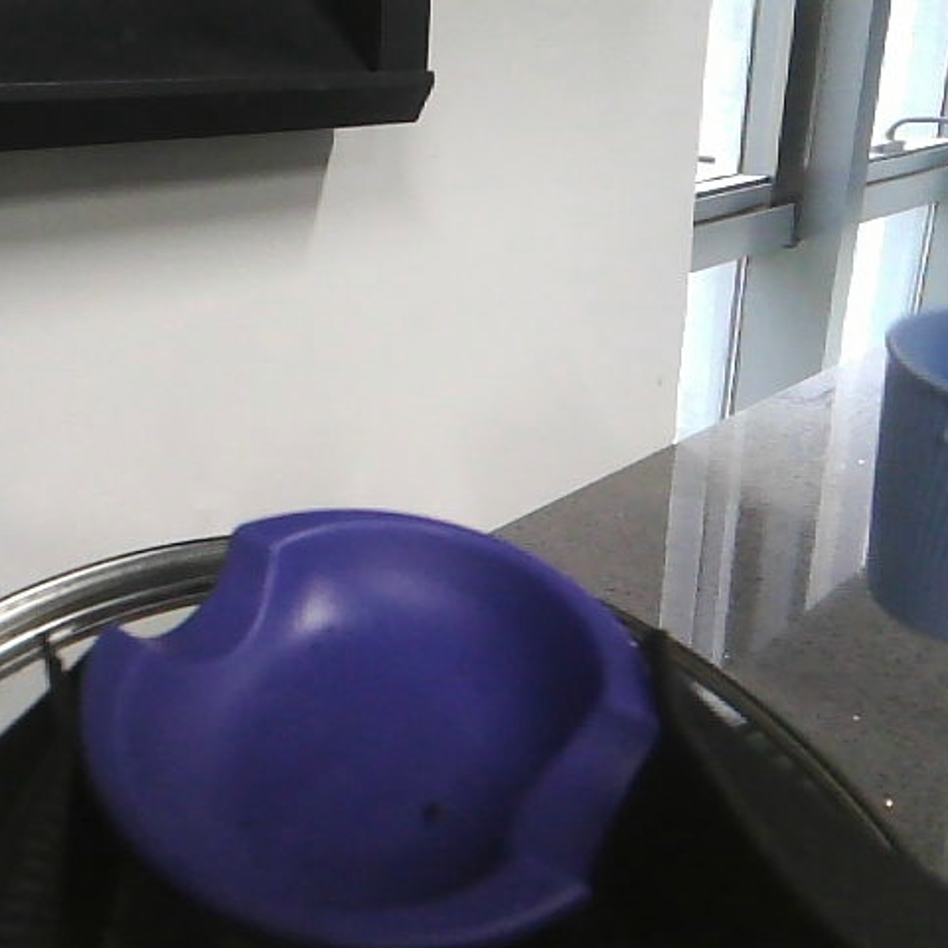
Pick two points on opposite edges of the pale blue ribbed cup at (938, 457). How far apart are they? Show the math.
Physical size ≈ 12.6 cm
Endpoints: (938, 313), (938, 636)
Size in pixels = 636 - 313 = 323 px
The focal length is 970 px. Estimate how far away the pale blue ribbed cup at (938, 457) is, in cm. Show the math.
Distance = focal length × physical size / size in pixels = 970 × 12.6 / 323 = 37.8 cm
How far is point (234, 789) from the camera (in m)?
0.097
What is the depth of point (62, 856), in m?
0.087
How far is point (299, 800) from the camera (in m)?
0.099
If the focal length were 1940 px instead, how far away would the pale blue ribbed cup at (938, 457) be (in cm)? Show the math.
Distance = focal length × physical size / size in pixels = 1940 × 12.6 / 323 = 75.7 cm
